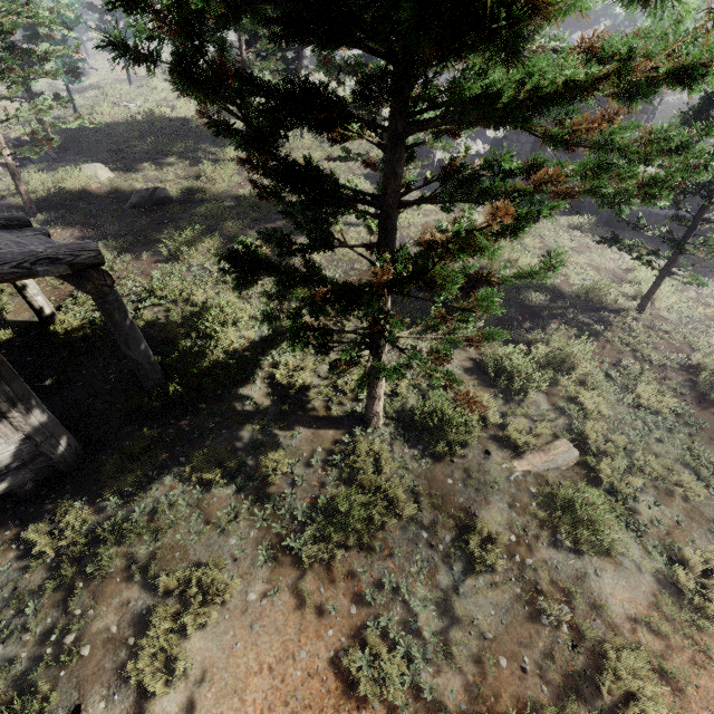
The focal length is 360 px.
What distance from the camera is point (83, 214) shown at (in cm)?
1395

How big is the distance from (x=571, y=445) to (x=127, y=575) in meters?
8.43

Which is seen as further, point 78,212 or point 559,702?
point 78,212

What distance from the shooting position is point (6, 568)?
540cm

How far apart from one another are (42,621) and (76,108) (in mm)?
33109

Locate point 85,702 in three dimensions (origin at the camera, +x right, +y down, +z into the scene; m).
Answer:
(-3.20, 4.07, 4.21)

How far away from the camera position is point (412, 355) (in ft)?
19.0

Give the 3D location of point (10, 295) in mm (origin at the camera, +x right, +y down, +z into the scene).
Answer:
(-10188, -1821, 10500)

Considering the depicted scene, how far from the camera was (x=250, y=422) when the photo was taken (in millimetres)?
7562

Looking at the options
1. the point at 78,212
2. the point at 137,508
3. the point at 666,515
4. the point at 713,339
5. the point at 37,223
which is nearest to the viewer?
the point at 137,508

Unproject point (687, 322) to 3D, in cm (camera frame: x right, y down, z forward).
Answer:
(1129, -116, 1218)

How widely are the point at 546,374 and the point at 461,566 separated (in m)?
5.16

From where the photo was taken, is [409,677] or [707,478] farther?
[707,478]

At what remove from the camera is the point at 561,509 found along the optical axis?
6691 millimetres

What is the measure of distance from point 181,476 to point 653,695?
25.1ft

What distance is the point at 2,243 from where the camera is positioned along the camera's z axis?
567 centimetres

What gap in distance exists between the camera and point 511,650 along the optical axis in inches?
199

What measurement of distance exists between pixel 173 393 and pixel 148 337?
107 inches

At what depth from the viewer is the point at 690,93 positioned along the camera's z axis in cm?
291

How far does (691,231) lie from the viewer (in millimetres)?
10461

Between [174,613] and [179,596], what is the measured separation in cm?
24

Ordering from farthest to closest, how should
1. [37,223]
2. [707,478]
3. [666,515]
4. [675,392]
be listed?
[37,223]
[675,392]
[707,478]
[666,515]

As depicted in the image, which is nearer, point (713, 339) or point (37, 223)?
point (713, 339)
